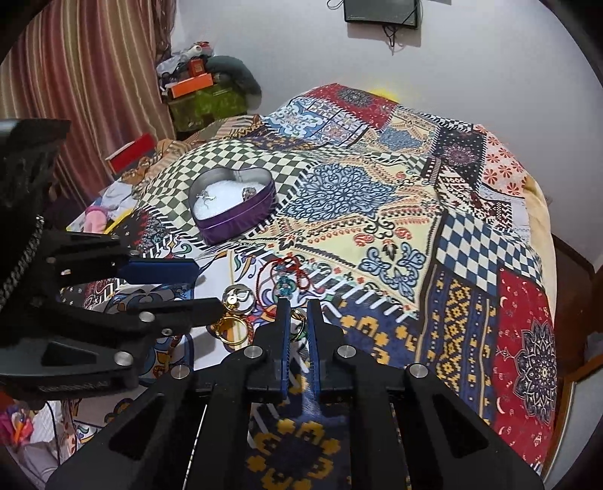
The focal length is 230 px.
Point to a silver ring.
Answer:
(236, 294)

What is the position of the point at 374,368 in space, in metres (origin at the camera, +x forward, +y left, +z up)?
(0.068, -0.027, -0.040)

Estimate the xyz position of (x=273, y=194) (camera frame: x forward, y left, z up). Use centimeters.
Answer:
(24.5, 2.2, 5.9)

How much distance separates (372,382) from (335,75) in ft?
5.018

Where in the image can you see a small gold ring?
(301, 317)

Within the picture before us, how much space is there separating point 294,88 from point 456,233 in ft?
5.086

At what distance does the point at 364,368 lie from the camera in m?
0.069

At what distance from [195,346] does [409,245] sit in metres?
0.177

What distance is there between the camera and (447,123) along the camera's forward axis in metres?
0.487

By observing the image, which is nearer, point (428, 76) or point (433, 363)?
point (433, 363)

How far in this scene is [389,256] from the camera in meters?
0.172

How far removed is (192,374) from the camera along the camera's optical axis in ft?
0.209

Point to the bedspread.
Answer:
(396, 196)

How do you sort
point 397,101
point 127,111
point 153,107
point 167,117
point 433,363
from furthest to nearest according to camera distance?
point 167,117 → point 153,107 → point 127,111 → point 397,101 → point 433,363

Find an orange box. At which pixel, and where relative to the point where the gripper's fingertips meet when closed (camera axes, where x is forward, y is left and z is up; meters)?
[190, 83], offset (0.971, 0.665, 1.101)

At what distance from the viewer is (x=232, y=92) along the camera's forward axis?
136.9 centimetres

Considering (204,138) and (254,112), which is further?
(254,112)

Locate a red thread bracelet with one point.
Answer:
(288, 273)

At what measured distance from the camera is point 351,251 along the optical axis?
0.168 m

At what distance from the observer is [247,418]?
55mm

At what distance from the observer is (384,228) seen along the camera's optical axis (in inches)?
7.22

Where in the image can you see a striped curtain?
(75, 75)

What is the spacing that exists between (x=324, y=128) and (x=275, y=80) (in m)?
1.241
